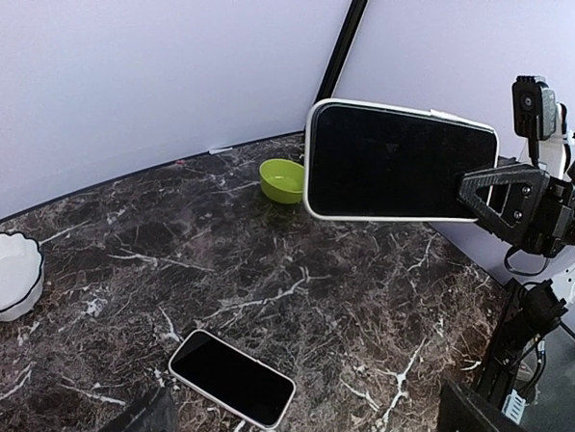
Forward distance along the tool axis, fingertips to the phone at column 234, row 380?
=> around 20.2 cm
Quick one: lateral offset from the jaws to the phone at column 234, row 380?
=> left by 8.4 cm
